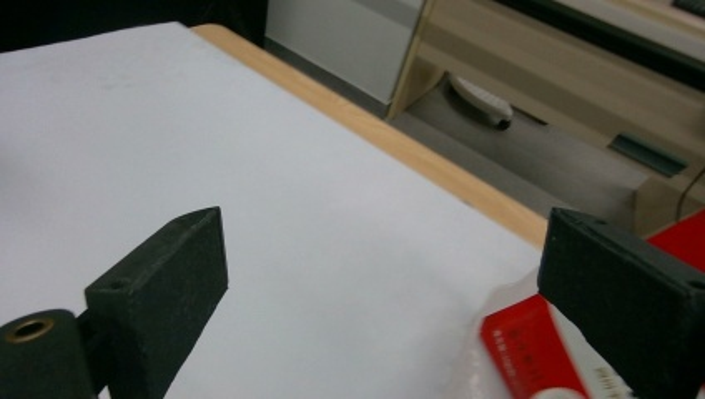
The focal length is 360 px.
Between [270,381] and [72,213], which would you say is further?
[72,213]

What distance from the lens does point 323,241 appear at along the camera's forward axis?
35.2 centimetres

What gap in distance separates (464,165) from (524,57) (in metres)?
0.475

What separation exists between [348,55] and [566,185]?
1130mm

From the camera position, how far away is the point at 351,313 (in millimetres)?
307

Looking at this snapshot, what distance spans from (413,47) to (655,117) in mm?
839

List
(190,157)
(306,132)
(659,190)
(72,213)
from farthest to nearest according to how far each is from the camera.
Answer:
(659,190) > (306,132) > (190,157) > (72,213)

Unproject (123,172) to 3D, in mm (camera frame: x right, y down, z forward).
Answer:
(-224, -27, 353)

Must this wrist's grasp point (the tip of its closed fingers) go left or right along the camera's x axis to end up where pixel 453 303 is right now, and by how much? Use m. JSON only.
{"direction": "right", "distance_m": 0.086}

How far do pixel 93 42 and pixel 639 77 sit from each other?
53.85 inches

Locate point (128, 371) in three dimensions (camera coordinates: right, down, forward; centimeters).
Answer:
(-4.0, 3.1, 6.4)

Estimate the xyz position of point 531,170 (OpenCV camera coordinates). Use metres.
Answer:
(0.811, -0.130, 1.627)

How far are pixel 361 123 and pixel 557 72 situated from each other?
0.992 m

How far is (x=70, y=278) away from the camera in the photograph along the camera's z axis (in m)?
0.272

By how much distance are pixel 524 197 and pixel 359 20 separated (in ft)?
3.249

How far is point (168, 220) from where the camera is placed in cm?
32.4

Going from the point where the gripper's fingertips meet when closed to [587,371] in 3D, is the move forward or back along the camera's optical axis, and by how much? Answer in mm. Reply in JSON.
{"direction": "forward", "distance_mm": 116}

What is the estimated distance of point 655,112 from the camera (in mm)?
1105

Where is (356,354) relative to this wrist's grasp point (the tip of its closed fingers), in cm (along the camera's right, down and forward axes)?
(-0.5, 11.6, 17.1)

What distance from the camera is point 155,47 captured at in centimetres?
51.8

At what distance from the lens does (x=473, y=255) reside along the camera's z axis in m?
0.384

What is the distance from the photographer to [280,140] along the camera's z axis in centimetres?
44.1

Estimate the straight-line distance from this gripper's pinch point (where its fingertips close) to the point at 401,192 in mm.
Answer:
319

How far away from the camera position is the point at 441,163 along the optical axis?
51.4 cm

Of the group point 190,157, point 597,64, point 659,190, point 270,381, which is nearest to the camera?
point 270,381

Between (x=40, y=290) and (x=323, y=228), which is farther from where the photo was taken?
(x=323, y=228)
